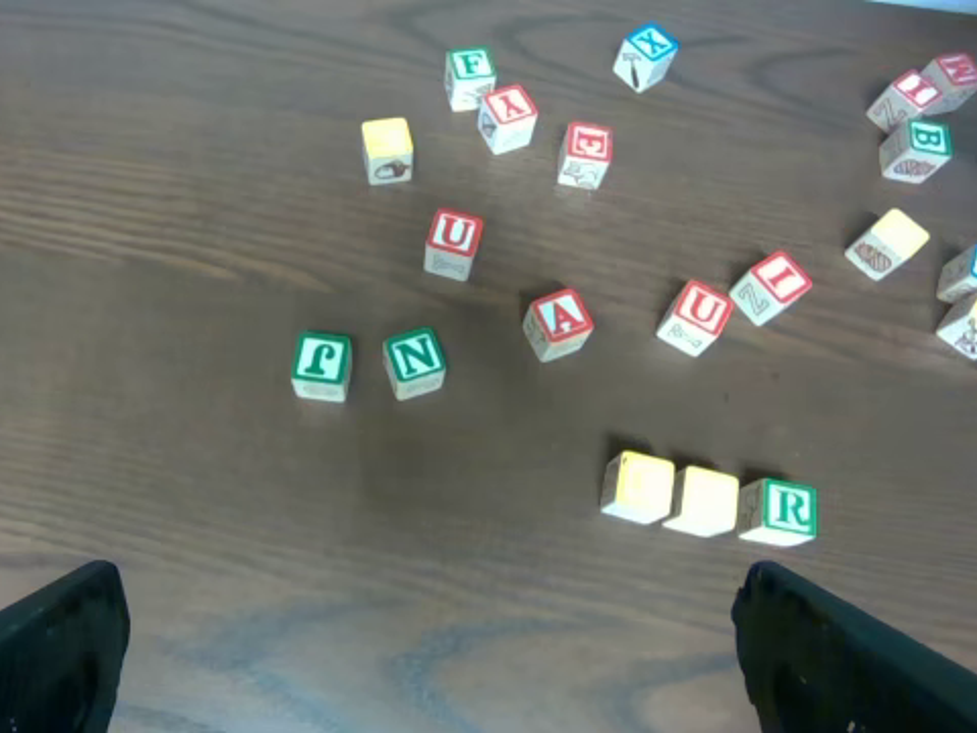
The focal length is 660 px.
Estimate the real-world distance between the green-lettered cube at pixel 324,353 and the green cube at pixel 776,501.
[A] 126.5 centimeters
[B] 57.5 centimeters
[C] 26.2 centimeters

[C]

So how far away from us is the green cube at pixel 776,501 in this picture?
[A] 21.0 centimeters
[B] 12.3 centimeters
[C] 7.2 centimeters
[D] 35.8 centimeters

[D]

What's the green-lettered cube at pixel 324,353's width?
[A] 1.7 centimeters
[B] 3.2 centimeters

[B]

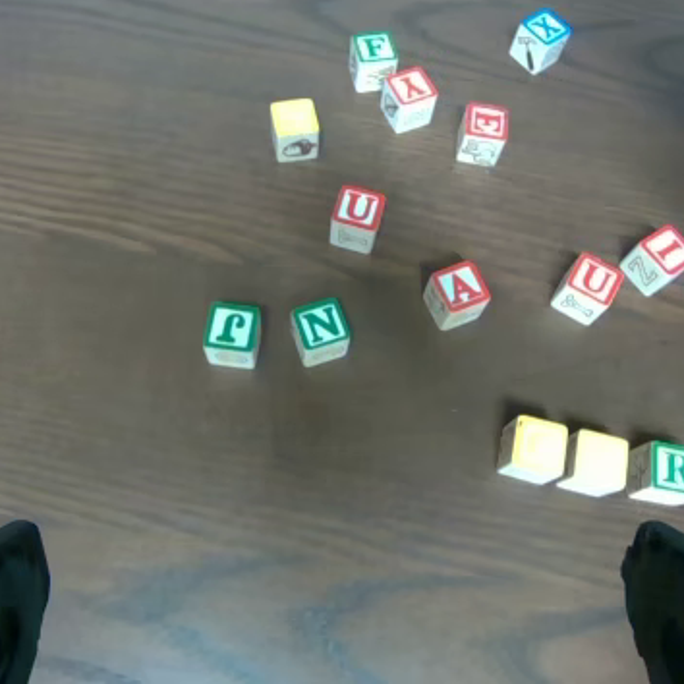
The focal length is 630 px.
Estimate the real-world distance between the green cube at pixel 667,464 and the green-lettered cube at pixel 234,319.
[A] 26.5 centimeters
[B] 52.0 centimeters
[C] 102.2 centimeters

[A]

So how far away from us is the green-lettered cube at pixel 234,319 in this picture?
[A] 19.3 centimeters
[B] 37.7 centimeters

[B]

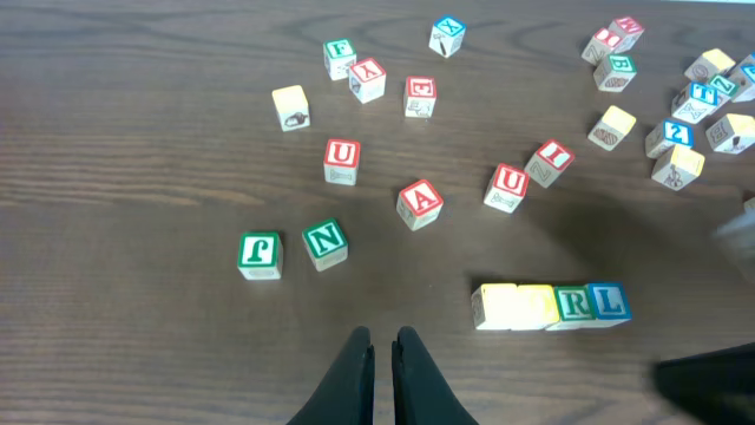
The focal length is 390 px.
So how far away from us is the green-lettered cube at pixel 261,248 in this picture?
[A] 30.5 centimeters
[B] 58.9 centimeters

[A]

